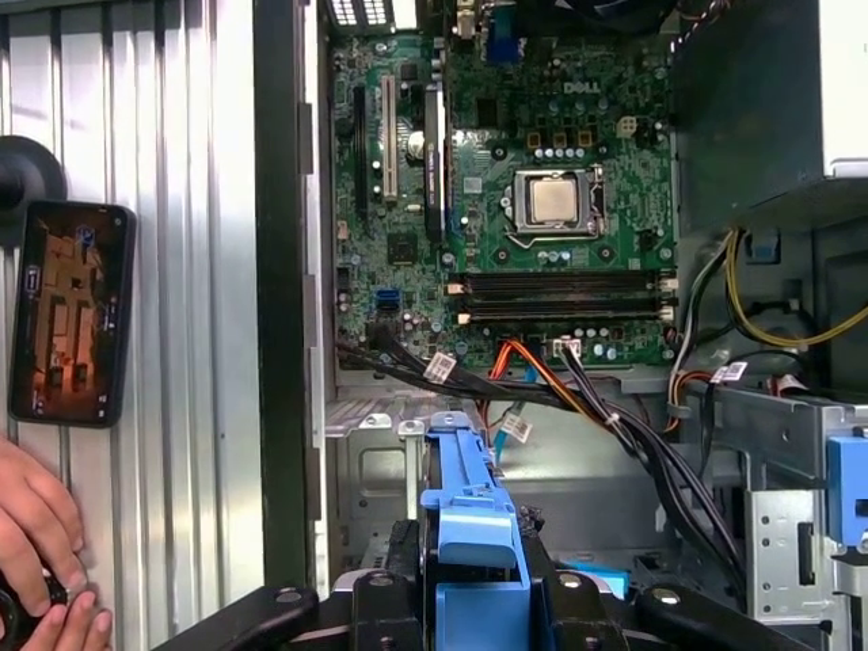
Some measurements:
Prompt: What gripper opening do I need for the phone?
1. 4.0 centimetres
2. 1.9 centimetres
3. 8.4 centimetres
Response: 3.

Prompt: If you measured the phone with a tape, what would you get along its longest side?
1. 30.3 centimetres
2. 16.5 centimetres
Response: 2.

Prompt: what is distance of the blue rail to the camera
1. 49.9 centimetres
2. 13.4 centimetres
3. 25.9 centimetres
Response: 2.

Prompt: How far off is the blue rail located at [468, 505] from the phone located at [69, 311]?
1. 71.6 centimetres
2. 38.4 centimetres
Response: 2.

